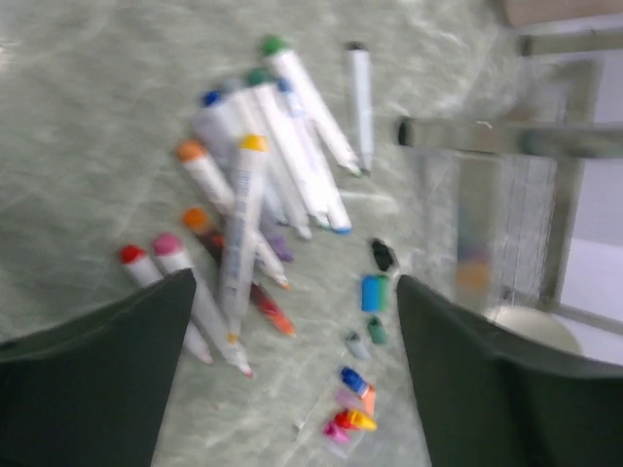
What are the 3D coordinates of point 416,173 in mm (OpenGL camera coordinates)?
(93, 55, -334)

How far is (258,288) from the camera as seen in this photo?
22.4 centimetres

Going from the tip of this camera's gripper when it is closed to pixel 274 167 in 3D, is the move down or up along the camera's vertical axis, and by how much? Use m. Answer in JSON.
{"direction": "up", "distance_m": 0.055}

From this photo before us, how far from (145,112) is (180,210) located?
47mm

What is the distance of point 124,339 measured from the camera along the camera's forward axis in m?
0.09

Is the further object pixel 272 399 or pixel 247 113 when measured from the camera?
pixel 272 399

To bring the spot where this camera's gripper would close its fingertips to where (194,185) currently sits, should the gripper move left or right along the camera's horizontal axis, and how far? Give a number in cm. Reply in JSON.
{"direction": "left", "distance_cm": 5.1}

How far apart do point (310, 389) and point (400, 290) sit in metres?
0.19

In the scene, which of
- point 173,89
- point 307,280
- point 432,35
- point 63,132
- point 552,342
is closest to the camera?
point 63,132

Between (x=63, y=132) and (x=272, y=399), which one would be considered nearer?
(x=63, y=132)

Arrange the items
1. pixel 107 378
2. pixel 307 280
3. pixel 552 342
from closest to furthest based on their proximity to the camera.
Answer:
pixel 107 378
pixel 307 280
pixel 552 342

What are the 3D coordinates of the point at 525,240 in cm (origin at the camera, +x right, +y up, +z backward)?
(33.7, -0.8, -59.4)

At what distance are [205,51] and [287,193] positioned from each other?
83mm

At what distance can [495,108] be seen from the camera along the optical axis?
0.42 metres

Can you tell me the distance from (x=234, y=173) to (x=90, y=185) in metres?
0.06

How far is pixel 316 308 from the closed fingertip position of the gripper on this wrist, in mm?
135

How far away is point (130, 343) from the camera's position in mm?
94

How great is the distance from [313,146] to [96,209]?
0.12 meters

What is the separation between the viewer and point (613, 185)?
2.304 feet

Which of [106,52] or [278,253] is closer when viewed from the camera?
[106,52]

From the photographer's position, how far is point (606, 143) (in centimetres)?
21.4

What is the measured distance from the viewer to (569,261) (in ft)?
2.85

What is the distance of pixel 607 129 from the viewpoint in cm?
21.2

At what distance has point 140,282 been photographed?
0.567 ft

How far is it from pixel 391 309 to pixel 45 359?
1.068ft

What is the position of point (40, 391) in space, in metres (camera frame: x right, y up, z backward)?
(-0.045, -0.026, -0.063)

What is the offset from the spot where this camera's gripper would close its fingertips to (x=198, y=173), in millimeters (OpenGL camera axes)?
(-47, 47, -29)
